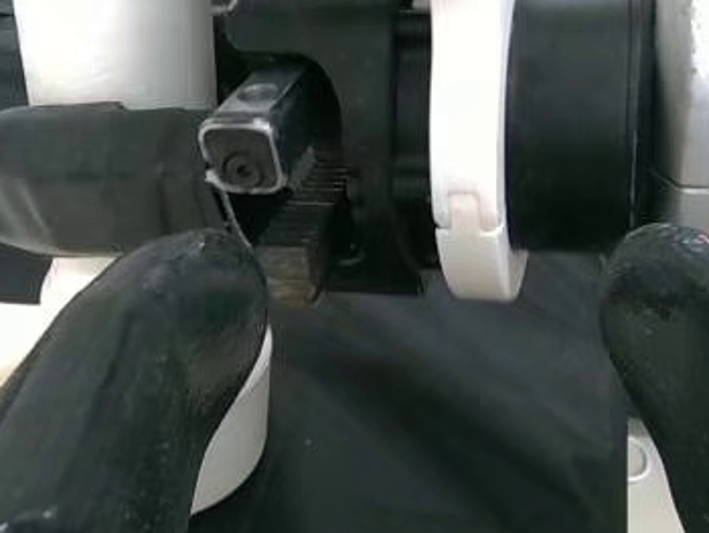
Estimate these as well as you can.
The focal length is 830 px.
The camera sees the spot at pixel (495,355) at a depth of 275 millimeters.
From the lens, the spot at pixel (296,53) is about 123 millimeters away.
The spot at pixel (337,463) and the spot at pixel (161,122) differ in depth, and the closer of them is the spot at pixel (161,122).
